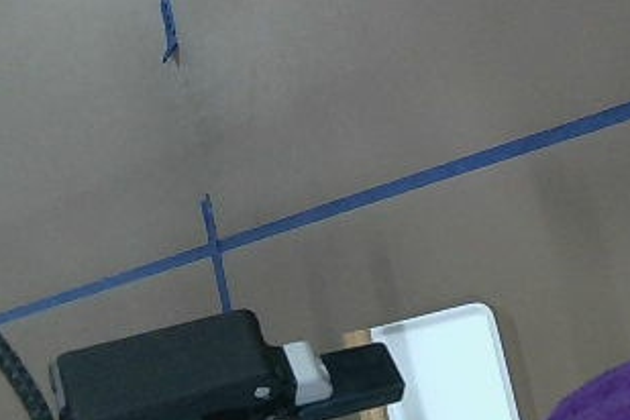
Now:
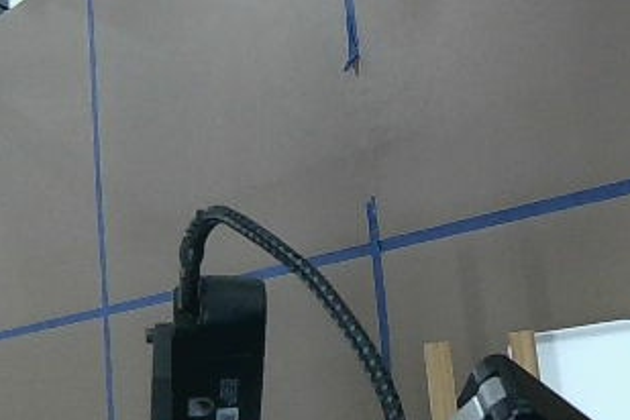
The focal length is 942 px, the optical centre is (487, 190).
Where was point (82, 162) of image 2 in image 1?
out of view
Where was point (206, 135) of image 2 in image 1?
[27, 141]
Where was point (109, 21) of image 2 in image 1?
out of view
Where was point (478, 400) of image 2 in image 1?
moved
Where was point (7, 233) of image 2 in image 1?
out of view
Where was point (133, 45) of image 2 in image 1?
out of view
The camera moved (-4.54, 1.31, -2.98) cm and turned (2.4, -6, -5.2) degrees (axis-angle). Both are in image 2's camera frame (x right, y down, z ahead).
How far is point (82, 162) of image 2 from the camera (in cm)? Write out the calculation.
Same point in image 1: out of view, so can't triangulate
Estimated depth ~ 106.0 cm
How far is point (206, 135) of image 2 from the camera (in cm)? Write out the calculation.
Same point in image 1: (27, 141)
Lens distortion: small
Corrected for the turn = (27, 141) rotated by (-2.4, 6, 5.2) degrees = (149, 147)
Parallax in x = 149 - 206 = -57 px
Pixels from centre = 149 - 487 = -338 px
Depth = (focal length * move right - pixels from centre * move ahead) / parallax = (942 * (-4.54) - (-338) * (-2.98)) / (-57) = (-4276.68 - 1007.24) / (-57) = -5283.92 / (-57) = 92.7 cm
